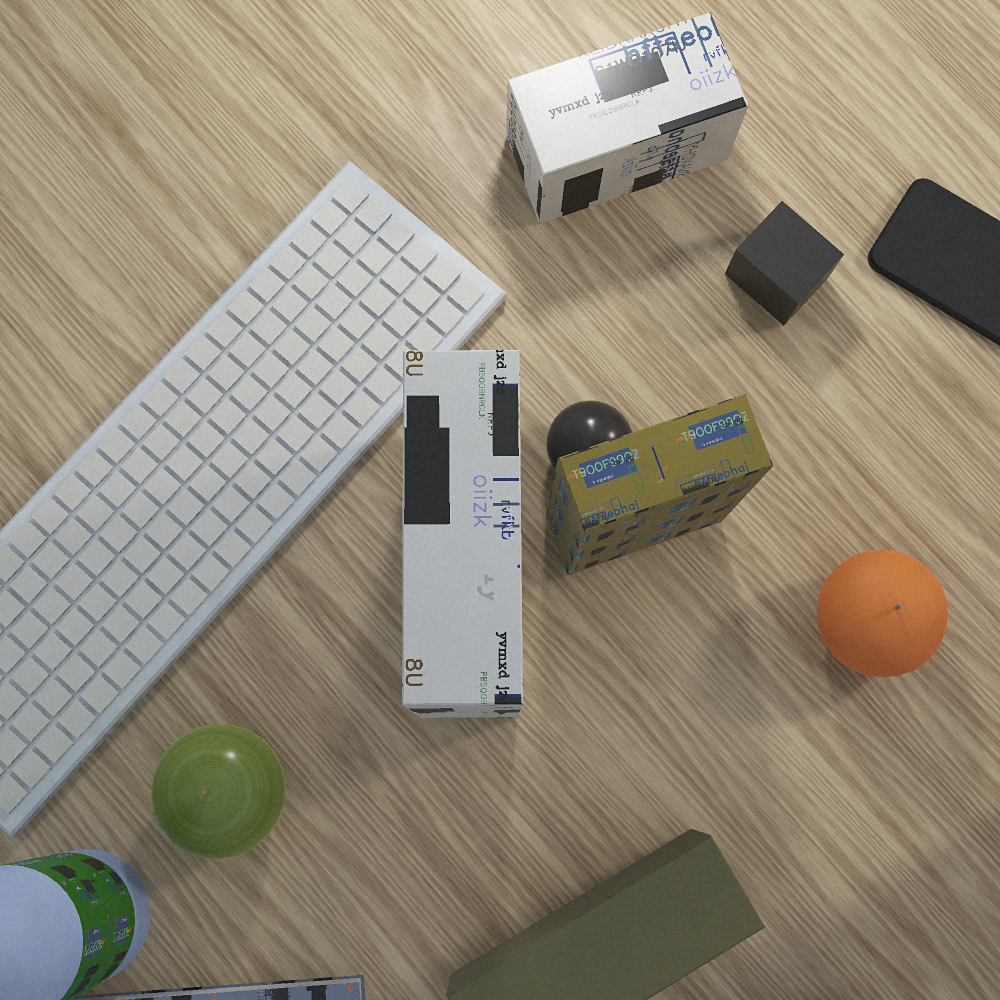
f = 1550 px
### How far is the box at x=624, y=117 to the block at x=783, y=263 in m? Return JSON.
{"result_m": 0.128}

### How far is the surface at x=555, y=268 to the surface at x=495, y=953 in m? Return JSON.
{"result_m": 0.412}

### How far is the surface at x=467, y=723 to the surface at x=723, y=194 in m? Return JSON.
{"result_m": 0.366}

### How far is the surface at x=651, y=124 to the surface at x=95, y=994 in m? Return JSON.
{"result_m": 0.594}

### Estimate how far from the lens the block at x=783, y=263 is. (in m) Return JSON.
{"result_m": 0.920}

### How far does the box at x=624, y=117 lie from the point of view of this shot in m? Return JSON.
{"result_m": 0.897}

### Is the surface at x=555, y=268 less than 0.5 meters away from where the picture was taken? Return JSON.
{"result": false}

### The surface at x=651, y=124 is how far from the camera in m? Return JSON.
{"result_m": 0.896}

